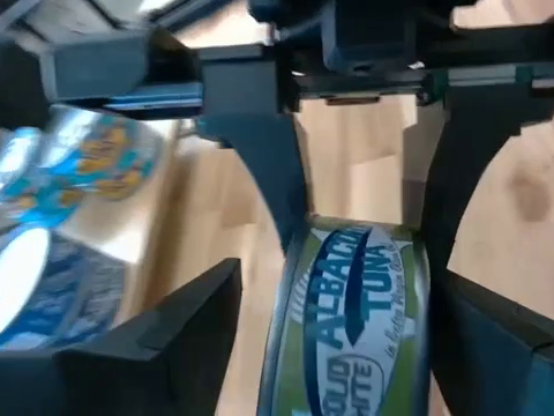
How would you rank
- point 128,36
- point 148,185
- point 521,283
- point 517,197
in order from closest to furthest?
point 128,36, point 521,283, point 517,197, point 148,185

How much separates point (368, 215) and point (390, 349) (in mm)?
188

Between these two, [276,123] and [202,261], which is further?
[202,261]

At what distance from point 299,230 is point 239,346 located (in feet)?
0.62

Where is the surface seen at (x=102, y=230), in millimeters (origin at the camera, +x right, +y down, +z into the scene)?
(-158, 20, 344)

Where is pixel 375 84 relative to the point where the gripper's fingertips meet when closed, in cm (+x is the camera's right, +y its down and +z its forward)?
(1.5, -5.7, 0.3)

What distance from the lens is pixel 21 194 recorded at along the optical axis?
0.35 m

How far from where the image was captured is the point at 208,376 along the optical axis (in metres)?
0.08

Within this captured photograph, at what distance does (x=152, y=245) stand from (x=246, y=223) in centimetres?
7.8

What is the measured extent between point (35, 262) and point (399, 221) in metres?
0.24

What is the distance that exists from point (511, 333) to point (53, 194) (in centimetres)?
39.5

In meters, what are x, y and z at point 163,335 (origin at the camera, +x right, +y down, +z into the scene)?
(-0.019, 0.021, 0.062)

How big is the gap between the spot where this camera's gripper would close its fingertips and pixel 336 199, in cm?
17.8

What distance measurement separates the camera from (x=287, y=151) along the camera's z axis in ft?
0.34

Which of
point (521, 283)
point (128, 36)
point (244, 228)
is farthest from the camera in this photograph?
point (244, 228)

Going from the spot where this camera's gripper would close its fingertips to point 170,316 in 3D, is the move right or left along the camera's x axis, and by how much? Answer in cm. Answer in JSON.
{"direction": "left", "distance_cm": 3.5}

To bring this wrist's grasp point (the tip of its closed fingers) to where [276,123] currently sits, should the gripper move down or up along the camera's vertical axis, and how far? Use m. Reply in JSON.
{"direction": "up", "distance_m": 0.043}

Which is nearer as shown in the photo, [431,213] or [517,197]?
[431,213]

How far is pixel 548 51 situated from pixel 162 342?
12.0 centimetres

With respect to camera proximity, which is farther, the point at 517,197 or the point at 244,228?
the point at 244,228

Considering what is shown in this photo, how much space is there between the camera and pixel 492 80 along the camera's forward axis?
0.10m

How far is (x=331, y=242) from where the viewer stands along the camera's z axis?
0.10 meters

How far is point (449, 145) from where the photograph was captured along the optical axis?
0.328 ft

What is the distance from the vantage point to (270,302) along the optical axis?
269 mm

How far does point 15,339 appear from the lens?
0.764 ft

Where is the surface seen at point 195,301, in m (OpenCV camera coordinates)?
(-0.016, 0.019, 0.076)

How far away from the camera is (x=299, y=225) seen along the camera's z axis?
4.21 inches
